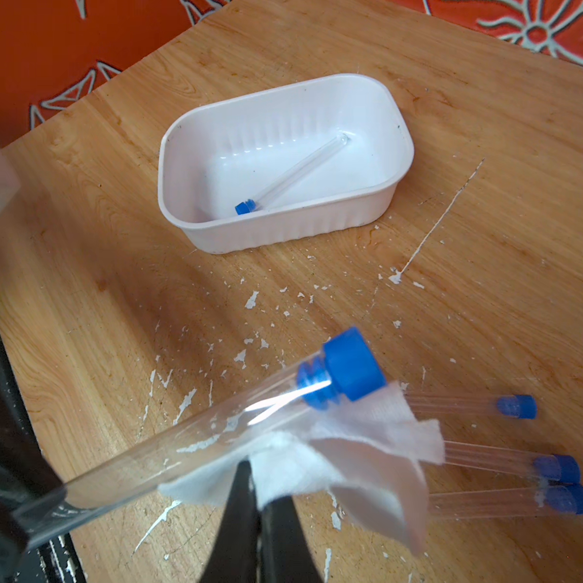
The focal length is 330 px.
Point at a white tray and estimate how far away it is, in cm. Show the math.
Pixel: (239, 140)
Edge pixels: (268, 90), (299, 238)
Apparent size = sqrt((299 - 268)**2 + (238 - 90)**2) = 151 px
Physical size ~ 17.0 cm
Depth = focal length * physical size / apparent size = 330 * 17.0 / 151 = 37.2 cm
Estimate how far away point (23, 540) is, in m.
0.108
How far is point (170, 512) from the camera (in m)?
0.256
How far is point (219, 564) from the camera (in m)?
0.060
